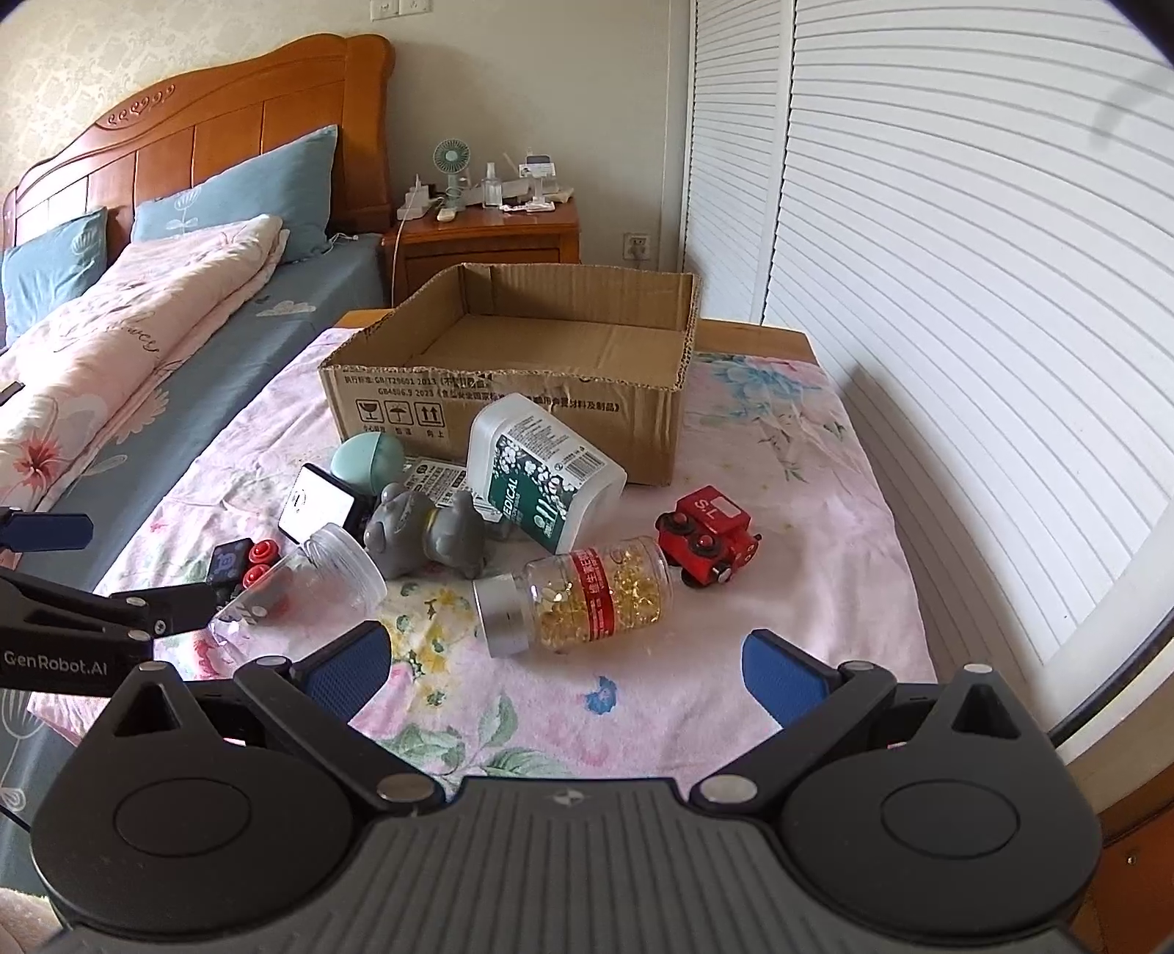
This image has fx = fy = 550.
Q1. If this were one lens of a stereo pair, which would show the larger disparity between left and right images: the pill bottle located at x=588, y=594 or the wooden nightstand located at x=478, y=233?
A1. the pill bottle

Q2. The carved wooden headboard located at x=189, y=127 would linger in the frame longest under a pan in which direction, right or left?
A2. left

